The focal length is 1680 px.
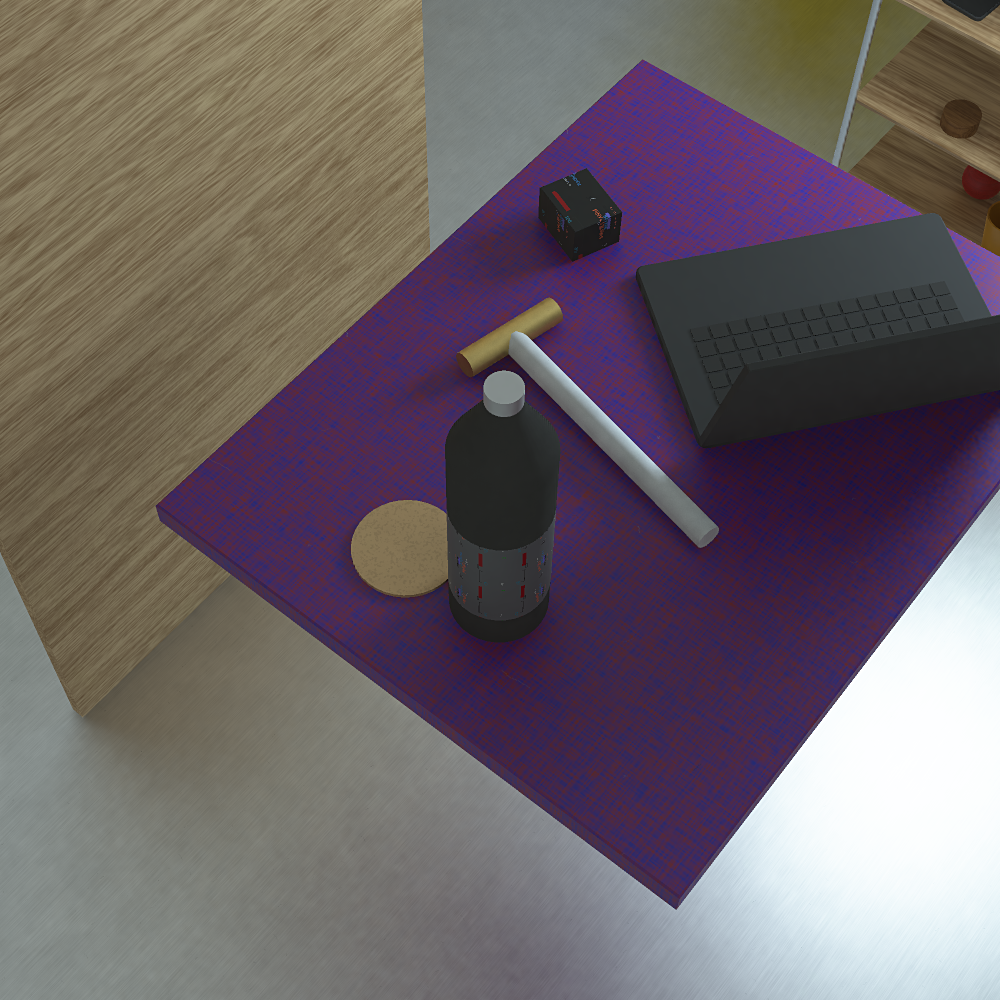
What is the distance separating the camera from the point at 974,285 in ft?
5.44

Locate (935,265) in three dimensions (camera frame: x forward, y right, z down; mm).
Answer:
(1670, 433, -233)

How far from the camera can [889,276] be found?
1.66m

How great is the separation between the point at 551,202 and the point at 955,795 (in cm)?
111.9

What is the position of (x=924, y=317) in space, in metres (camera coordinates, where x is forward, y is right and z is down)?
(1.635, 0.413, -0.178)

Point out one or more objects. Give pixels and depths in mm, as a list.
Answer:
- bottle [501,512]: 1273 mm
- hammer [584,412]: 1553 mm

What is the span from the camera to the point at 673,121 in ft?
5.87

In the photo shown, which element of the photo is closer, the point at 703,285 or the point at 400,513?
the point at 400,513

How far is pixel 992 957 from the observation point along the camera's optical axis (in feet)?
7.20

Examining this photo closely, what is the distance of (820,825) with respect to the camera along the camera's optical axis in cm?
229.0

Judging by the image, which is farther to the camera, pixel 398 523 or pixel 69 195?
pixel 69 195

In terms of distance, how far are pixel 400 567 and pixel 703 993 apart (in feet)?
3.14

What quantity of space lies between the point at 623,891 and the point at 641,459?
906 mm

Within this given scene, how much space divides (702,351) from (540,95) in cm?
154.9

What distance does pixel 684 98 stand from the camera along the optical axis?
180.8cm

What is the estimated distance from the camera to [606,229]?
166.9 centimetres

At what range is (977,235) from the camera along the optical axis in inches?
112.59

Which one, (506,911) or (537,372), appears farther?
(506,911)
